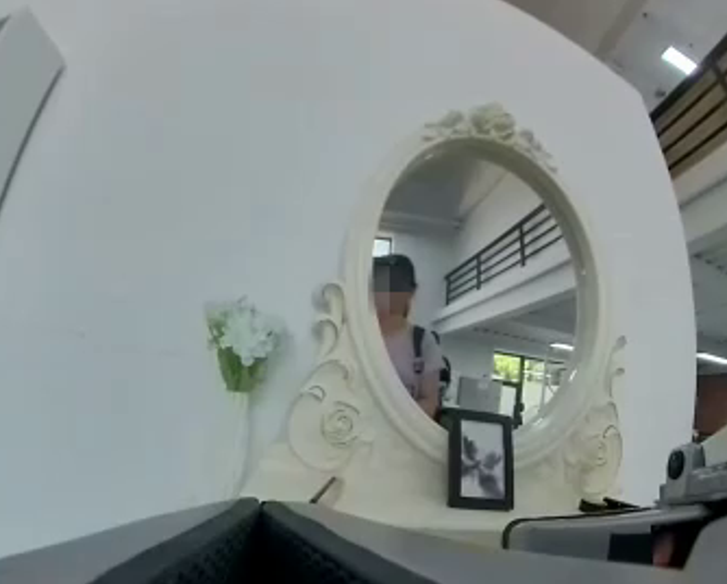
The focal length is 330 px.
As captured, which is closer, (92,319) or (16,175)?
(92,319)

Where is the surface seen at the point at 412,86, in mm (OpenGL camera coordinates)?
(133, 468, -738)

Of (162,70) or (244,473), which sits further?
(162,70)

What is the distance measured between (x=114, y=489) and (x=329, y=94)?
3.165 ft

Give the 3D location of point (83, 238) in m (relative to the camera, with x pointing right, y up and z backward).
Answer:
(-0.610, 0.146, -0.564)

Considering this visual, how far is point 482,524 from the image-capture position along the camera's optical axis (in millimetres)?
416

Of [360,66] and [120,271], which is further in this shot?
[360,66]

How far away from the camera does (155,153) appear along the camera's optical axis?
2.099 ft

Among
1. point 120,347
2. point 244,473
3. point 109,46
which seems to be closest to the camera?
point 244,473

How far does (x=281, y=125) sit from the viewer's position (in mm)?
683

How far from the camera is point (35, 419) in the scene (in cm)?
43.7

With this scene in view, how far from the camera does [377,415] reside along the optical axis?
0.516 m

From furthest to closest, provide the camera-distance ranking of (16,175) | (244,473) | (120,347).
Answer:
(16,175) > (120,347) > (244,473)

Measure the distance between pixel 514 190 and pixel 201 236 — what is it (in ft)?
2.147

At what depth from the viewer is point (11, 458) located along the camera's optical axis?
39.7cm

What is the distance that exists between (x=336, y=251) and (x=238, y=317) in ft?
0.800

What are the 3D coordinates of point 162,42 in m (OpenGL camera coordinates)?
(-0.527, 0.782, -0.757)

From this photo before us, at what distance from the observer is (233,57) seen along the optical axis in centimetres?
74.3

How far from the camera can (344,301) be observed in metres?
0.550

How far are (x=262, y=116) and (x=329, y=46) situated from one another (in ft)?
0.928

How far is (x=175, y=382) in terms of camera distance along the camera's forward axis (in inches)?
20.25

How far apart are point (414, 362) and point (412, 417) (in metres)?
0.096

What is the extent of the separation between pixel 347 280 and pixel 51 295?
0.657 meters
